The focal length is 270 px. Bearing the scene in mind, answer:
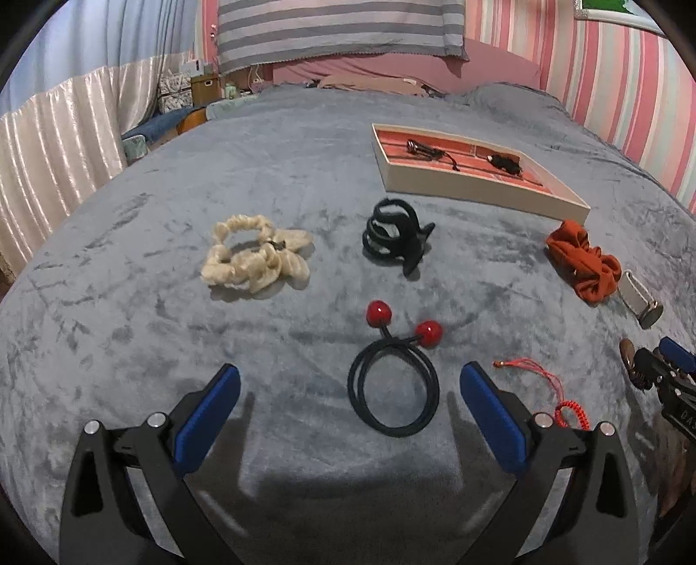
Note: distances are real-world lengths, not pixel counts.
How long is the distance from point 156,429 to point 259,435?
2.59 inches

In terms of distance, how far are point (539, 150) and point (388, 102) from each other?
0.62 metres

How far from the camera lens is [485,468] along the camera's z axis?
0.10 meters

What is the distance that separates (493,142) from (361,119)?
0.37 m

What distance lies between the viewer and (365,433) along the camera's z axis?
11.8 centimetres

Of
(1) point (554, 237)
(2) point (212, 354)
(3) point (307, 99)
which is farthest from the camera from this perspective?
(3) point (307, 99)

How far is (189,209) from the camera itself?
25.9 cm

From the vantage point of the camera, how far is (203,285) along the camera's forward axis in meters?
0.18

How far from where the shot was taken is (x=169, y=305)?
0.545 ft

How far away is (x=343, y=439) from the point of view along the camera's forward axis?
0.380ft

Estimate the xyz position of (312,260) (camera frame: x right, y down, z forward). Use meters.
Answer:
(-0.028, -0.019, 0.203)

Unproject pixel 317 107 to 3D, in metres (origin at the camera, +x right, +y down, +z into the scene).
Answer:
(-0.102, -0.581, 0.735)

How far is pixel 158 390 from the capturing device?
12.0 cm

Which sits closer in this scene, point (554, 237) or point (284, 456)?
point (284, 456)

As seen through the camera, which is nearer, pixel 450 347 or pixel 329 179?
pixel 450 347

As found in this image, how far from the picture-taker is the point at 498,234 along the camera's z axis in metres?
0.24

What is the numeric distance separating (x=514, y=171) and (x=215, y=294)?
513 mm
